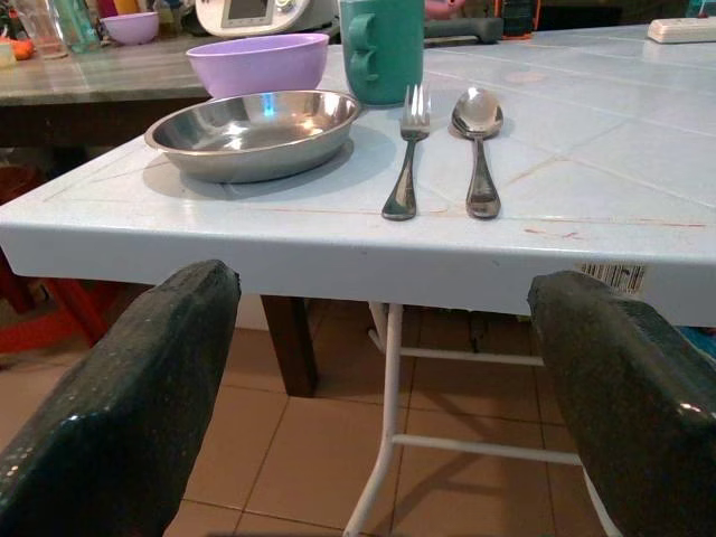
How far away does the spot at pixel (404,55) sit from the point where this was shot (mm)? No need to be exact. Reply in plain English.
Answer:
Along the camera's viewing axis, the spot at pixel (404,55) is 416 millimeters out.
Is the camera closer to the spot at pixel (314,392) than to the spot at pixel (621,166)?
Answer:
no
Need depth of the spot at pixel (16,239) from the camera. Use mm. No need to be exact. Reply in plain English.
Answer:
Measured from the camera, the spot at pixel (16,239) is 312 millimeters away.
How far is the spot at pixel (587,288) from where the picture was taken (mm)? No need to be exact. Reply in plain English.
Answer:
From where the picture was taken, the spot at pixel (587,288) is about 85 millimeters away.
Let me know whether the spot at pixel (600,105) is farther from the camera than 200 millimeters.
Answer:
yes
